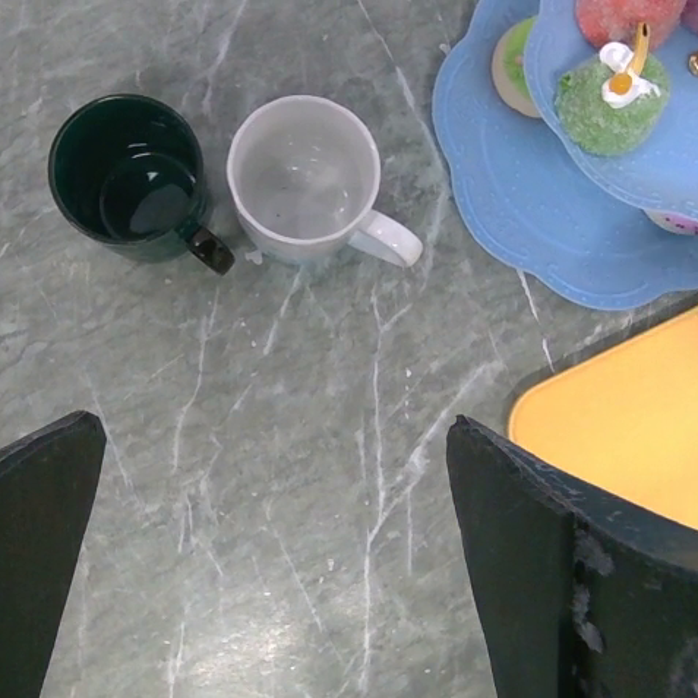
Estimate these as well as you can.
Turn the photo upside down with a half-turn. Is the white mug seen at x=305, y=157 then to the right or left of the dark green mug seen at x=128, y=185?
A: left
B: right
A: left
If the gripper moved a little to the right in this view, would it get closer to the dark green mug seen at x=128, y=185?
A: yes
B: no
B: no
